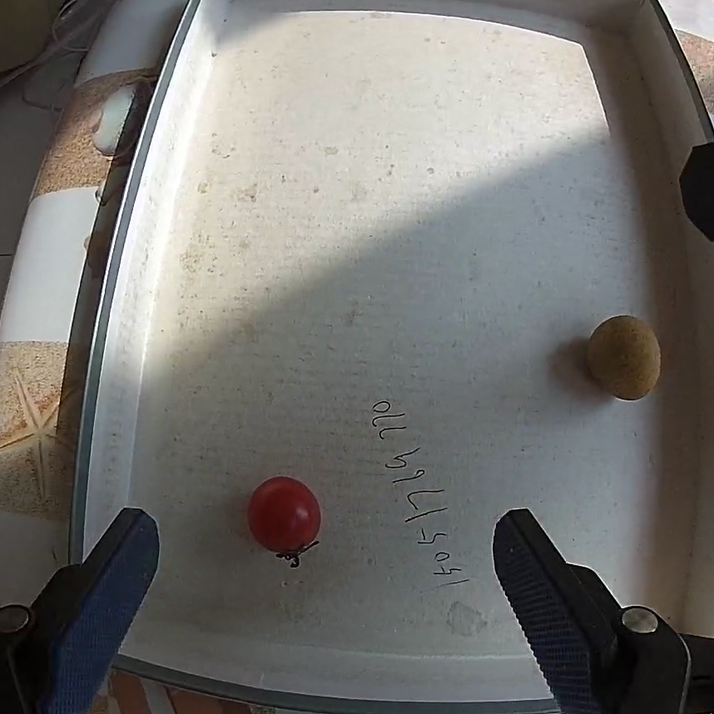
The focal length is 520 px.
To make space for a caption beside the red tomato at x=285, y=508, away from the brown round fruit at x=622, y=347, should the image be padded on the right or left edge?
[1] right
[2] left

2

Measuring distance in pixels from the image's bottom edge, which of the red tomato at x=285, y=508 or the brown round fruit at x=622, y=347 is farther?
[1] the brown round fruit
[2] the red tomato

1

Seen from the camera, is the motion left or right when the hand shifts sideways from where the brown round fruit at x=622, y=347 is to where the red tomato at x=285, y=508 is?
[1] left
[2] right

1

